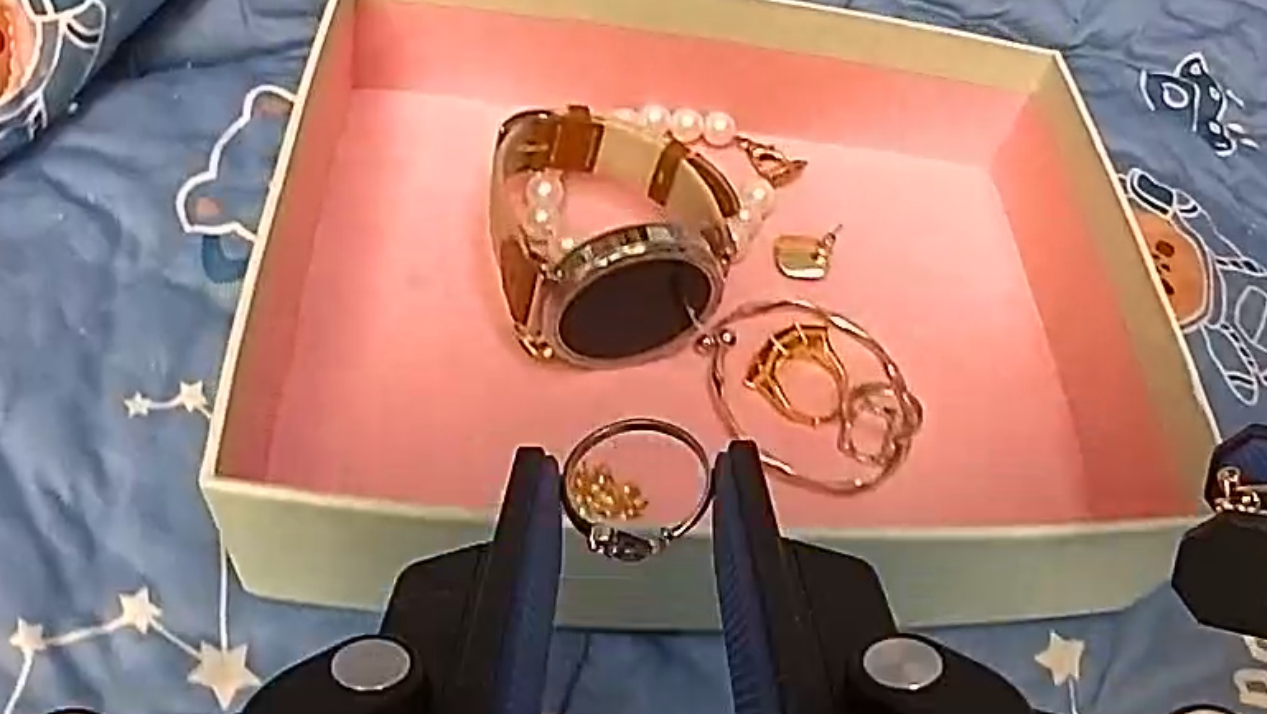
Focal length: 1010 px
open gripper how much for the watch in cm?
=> 5.6 cm
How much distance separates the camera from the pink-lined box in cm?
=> 20.9 cm
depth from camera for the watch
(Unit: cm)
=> 21.2 cm
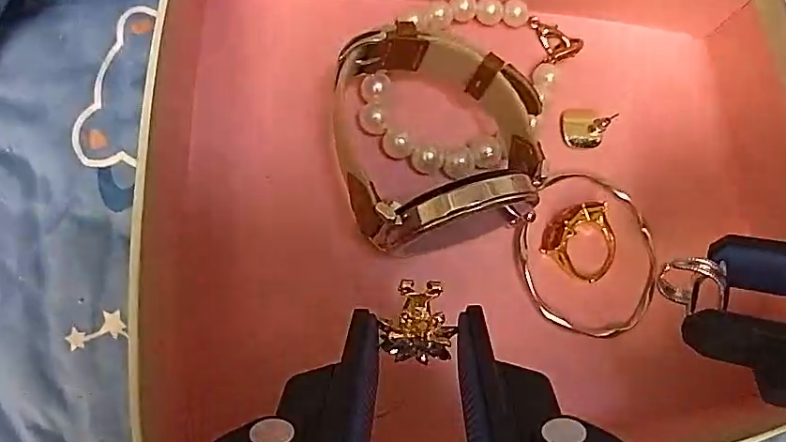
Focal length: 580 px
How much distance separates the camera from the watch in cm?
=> 13.2 cm
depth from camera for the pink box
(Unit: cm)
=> 15.1 cm
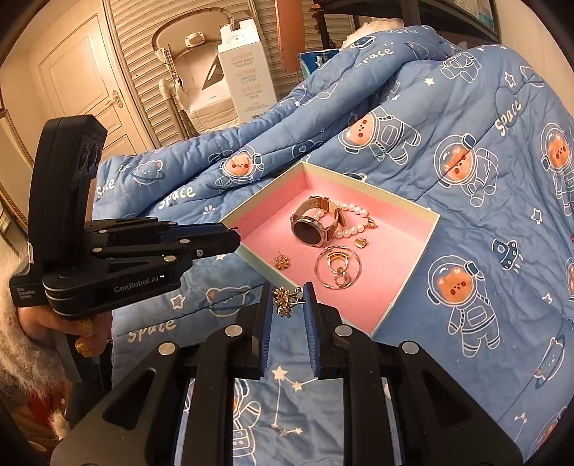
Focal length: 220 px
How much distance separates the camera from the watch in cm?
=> 24.1 cm
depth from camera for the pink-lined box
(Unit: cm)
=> 22.8 cm
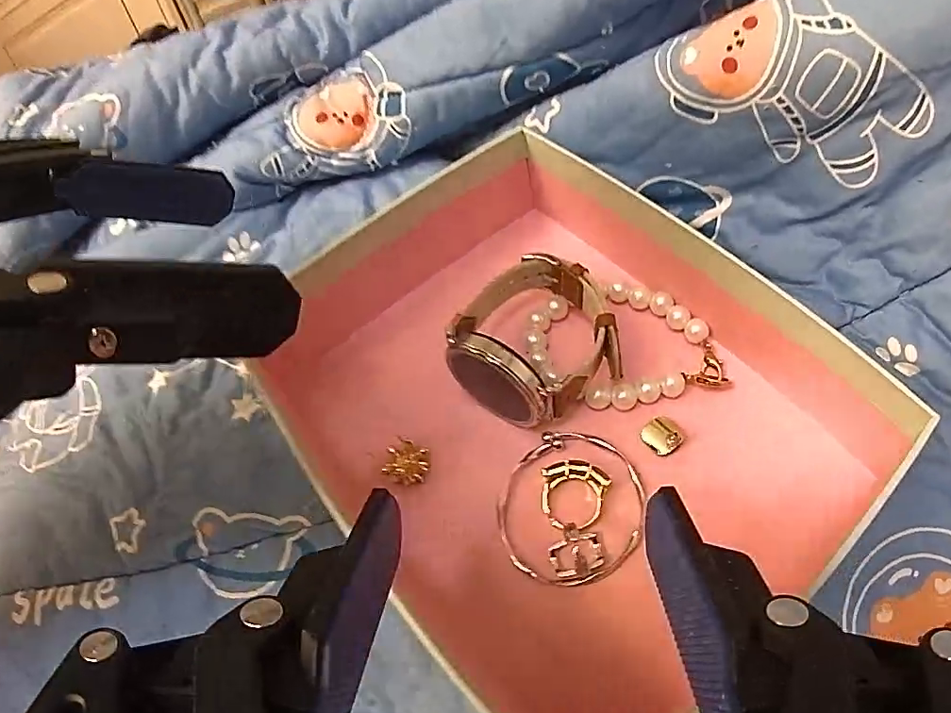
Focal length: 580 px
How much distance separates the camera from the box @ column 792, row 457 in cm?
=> 19.0 cm
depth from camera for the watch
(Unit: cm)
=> 19.0 cm
